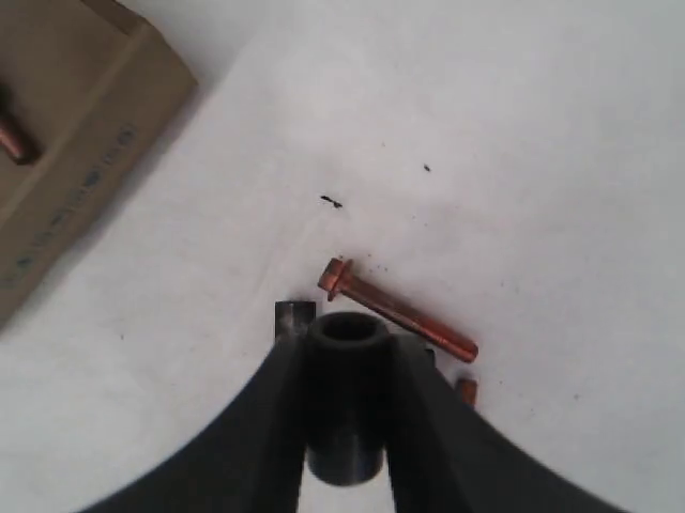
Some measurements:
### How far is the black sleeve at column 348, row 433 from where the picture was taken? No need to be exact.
11 centimeters.

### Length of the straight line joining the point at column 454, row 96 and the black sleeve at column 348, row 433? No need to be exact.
It's about 20 centimeters.

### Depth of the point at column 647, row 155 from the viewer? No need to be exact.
Somewhere near 26 centimeters.

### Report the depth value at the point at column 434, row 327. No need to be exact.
Close to 24 centimeters.

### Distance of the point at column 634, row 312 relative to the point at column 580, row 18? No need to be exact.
Just about 15 centimeters.

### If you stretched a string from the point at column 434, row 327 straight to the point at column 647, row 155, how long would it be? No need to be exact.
About 13 centimeters, straight-line.

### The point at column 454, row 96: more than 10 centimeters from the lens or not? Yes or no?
yes

